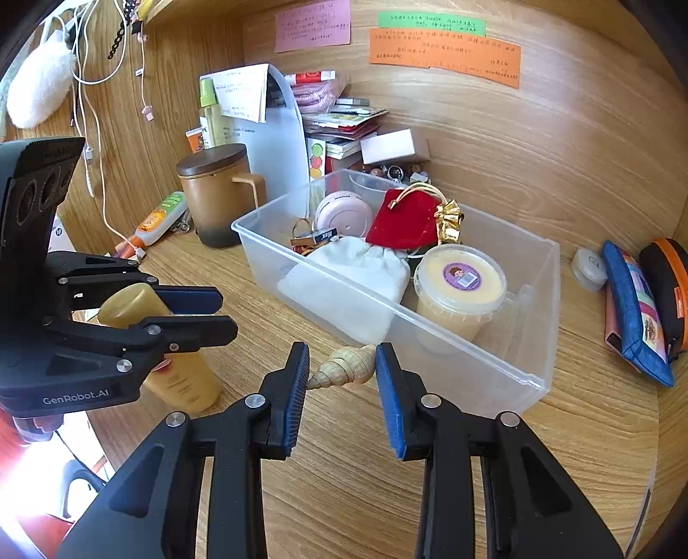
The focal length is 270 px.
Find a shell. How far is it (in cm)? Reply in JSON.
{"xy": [344, 367], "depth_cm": 11.3}
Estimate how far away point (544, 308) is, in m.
0.153
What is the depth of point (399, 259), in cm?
22.2
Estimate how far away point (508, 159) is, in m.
0.271
